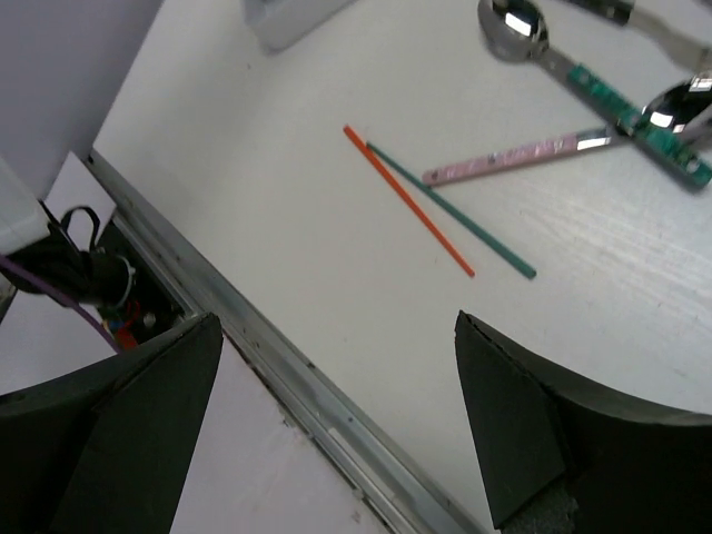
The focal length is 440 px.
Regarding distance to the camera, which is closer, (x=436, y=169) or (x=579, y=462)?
(x=579, y=462)

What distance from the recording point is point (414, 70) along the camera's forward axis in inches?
15.10

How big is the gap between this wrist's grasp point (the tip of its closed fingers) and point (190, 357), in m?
0.05

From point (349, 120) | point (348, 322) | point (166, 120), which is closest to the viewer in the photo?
point (348, 322)

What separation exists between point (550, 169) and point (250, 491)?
1.200 feet

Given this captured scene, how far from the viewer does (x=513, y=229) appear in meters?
0.32

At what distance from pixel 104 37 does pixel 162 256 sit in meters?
0.37

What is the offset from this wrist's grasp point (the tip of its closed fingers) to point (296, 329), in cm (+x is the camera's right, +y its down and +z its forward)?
(-4.9, 3.5, 25.2)

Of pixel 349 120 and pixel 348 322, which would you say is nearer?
pixel 348 322

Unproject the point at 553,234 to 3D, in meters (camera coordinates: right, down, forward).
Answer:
(0.137, -0.027, 0.301)

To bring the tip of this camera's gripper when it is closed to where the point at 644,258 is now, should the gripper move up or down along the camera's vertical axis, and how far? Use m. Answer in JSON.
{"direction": "up", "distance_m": 0.026}

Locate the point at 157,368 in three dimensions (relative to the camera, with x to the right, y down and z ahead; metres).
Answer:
(-0.046, 0.022, 0.101)

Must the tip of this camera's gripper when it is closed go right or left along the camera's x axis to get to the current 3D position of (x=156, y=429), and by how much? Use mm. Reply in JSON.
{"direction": "left", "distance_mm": 40}

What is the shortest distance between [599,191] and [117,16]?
69.6 centimetres

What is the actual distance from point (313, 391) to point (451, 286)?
154 millimetres

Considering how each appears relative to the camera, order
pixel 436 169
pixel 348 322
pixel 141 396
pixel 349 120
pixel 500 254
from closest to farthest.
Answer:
pixel 141 396, pixel 500 254, pixel 436 169, pixel 348 322, pixel 349 120

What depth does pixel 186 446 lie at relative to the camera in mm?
118

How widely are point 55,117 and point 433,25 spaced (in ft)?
1.92

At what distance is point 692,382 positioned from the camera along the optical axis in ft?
0.81

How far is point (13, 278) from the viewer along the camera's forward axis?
1.350 ft

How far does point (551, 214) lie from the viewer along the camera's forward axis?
11.96 inches

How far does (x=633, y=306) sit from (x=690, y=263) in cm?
4.0

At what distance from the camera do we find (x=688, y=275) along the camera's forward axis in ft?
0.84

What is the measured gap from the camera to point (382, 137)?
15.31 inches

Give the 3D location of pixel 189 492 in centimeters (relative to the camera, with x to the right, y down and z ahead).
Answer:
(-16.5, 21.7, 42.8)

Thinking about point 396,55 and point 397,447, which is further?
point 396,55

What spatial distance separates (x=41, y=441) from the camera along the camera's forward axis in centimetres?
6.4
